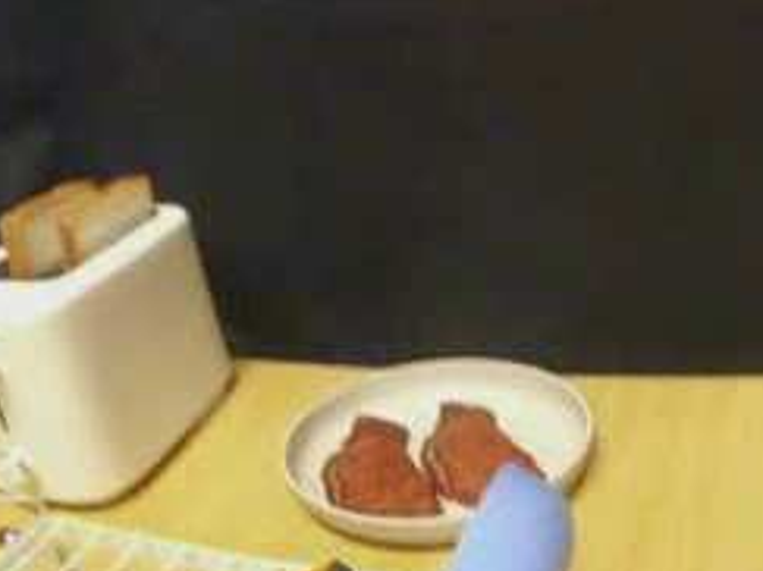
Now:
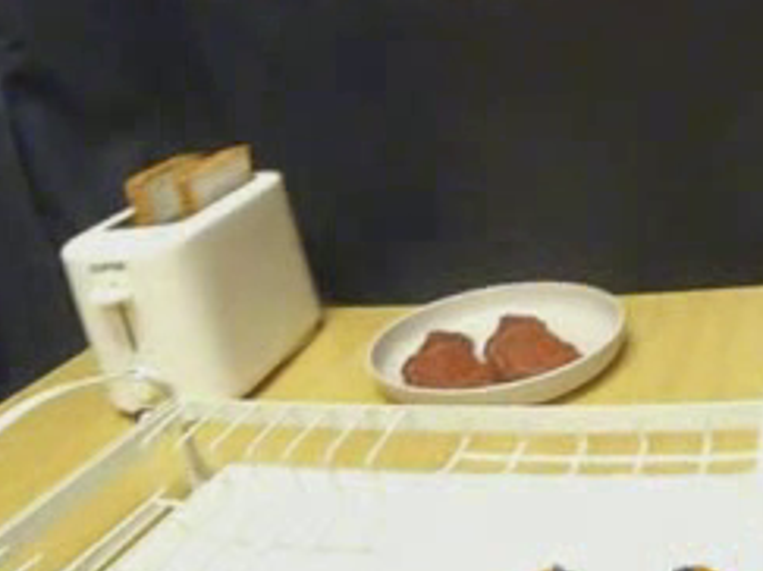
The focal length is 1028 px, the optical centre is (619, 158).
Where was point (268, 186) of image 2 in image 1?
[171, 226]
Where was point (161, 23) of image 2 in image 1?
[72, 9]
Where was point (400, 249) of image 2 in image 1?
[327, 300]
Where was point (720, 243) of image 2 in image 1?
[698, 315]
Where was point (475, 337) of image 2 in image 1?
[412, 430]
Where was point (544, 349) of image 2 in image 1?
[495, 457]
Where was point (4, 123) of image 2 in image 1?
out of view
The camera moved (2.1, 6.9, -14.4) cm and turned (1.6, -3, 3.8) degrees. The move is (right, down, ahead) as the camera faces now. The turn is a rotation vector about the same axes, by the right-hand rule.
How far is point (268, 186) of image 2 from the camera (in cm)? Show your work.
In image 1: (171, 226)
Lens distortion: too large to triangulate
Estimated depth: about 79.9 cm
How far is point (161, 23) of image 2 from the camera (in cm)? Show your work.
In image 1: (72, 9)
Lens distortion: too large to triangulate
Estimated depth: about 99.7 cm
